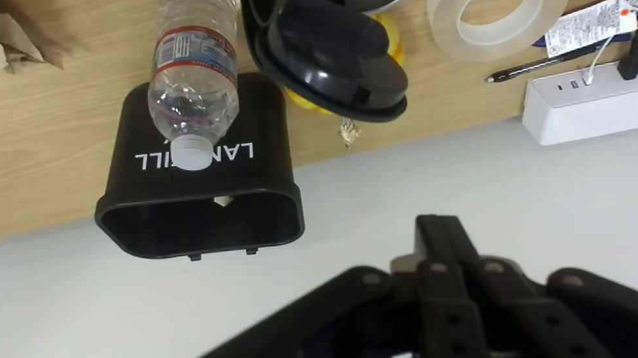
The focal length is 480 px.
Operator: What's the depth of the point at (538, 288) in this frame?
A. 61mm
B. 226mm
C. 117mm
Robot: C. 117mm
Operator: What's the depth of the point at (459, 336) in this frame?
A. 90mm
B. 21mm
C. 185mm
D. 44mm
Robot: A. 90mm
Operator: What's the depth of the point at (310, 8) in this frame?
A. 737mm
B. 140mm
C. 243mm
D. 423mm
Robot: C. 243mm
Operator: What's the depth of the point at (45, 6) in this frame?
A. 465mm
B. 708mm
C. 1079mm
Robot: A. 465mm
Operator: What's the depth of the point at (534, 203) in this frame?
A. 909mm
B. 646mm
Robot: B. 646mm
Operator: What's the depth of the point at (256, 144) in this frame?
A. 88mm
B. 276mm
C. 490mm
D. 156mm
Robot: C. 490mm
